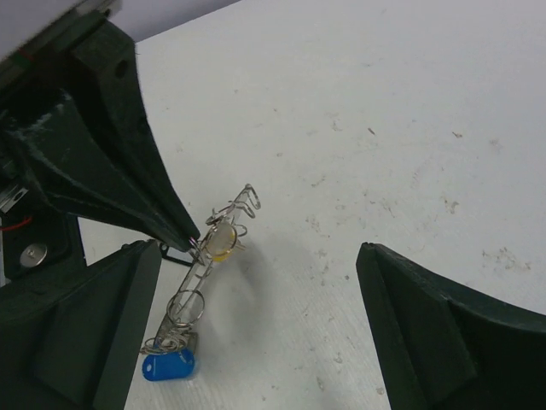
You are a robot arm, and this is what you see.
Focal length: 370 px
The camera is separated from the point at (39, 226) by forty-one centimetres.
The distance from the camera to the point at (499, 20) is fifty-two centimetres.
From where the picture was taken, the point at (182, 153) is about forty-five centimetres away.
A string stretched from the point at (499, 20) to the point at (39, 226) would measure sixty-five centimetres.
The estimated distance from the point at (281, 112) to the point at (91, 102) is thirty-five centimetres.
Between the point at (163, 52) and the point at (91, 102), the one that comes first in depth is the point at (91, 102).
